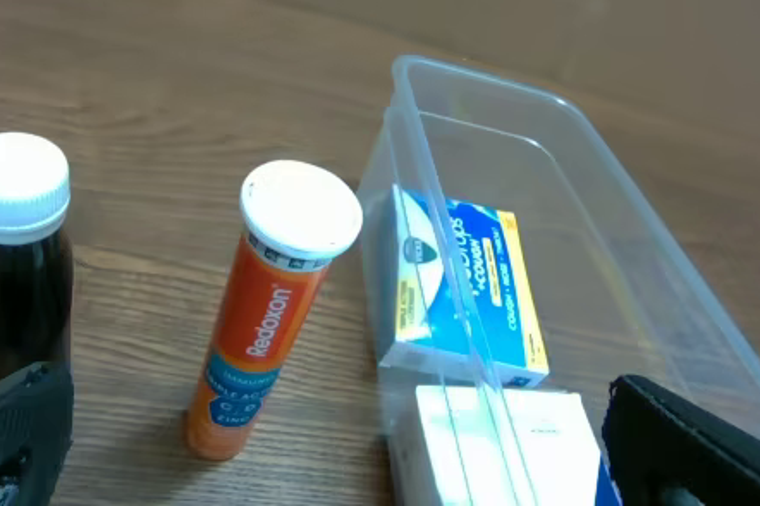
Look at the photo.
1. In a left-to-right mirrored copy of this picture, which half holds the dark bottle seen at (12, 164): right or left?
Right
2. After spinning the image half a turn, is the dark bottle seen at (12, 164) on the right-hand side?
Yes
